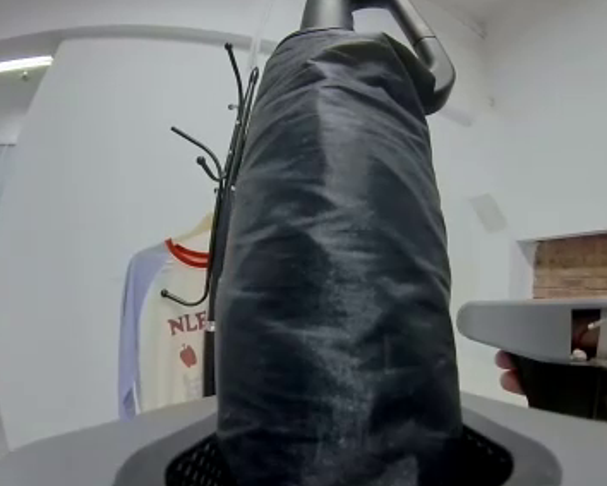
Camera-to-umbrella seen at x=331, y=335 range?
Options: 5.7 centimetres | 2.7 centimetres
5.7 centimetres
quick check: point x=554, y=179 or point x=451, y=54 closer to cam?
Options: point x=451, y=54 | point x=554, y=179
point x=554, y=179
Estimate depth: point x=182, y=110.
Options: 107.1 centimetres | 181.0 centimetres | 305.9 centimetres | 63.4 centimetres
107.1 centimetres
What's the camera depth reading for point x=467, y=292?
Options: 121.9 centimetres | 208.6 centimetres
121.9 centimetres
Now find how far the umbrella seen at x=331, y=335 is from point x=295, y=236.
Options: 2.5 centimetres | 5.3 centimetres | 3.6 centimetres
2.5 centimetres
